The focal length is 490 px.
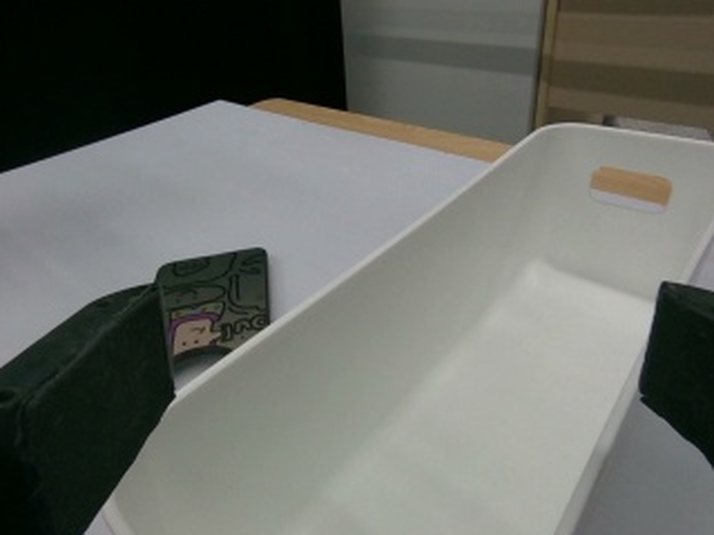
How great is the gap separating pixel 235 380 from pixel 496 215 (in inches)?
6.47

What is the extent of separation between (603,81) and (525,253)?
1.272m

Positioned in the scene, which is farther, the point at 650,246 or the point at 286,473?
the point at 650,246

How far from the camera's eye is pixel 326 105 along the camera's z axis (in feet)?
5.644

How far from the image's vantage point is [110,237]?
1.336 ft

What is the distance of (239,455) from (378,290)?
76mm

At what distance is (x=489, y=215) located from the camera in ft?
0.804

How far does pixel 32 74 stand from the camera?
3.346 ft

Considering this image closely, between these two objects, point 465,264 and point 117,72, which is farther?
point 117,72

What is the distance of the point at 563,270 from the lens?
304mm

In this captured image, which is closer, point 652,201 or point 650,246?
point 650,246

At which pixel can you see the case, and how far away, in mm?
(213, 295), 308 mm

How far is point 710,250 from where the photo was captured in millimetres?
312

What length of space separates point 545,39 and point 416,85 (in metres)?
0.469

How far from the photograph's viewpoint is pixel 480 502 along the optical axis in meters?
0.191

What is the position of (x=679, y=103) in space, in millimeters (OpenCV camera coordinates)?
(821, -417, 1219)

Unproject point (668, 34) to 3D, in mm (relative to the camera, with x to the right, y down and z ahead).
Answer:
(760, -569, 1169)

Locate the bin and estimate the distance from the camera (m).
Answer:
[469,368], 0.249 m

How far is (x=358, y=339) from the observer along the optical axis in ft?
0.615
